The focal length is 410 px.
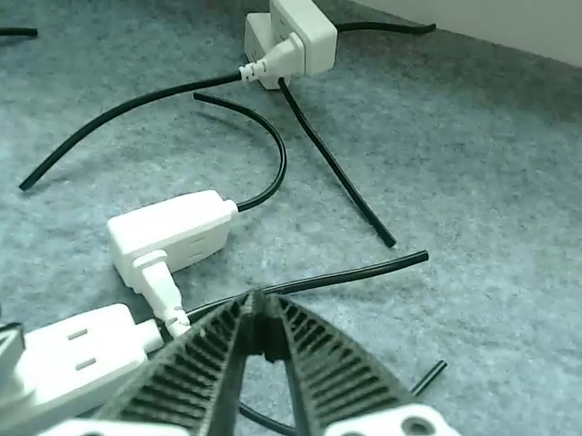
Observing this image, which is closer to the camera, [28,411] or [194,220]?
[28,411]

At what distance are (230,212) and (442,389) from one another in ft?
0.39

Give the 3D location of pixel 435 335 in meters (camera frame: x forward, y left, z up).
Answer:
(0.189, -0.062, -0.054)

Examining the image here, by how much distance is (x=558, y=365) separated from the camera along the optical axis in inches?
7.48

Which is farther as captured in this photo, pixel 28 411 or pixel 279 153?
pixel 279 153

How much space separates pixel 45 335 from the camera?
0.14m

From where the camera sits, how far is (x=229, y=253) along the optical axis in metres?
0.20

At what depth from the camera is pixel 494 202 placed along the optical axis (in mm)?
248

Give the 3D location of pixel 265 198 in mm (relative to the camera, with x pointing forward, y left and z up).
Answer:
(210, 18, 10)

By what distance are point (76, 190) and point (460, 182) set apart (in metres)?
0.21

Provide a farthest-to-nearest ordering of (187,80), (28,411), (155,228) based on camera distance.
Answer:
1. (187,80)
2. (155,228)
3. (28,411)

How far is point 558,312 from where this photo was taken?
20.8 centimetres

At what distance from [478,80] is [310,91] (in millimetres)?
142

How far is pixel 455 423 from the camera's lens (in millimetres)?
168

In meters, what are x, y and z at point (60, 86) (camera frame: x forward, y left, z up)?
(0.246, 0.144, 0.079)

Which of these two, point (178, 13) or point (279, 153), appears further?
point (178, 13)

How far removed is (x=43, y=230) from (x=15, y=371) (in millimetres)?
84

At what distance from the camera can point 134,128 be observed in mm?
236

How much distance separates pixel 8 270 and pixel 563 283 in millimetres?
268

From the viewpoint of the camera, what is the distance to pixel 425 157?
0.26m

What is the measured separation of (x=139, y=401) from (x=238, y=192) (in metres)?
0.15

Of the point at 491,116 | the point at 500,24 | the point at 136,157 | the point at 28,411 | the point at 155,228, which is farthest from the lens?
the point at 500,24

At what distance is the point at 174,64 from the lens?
27.7 cm
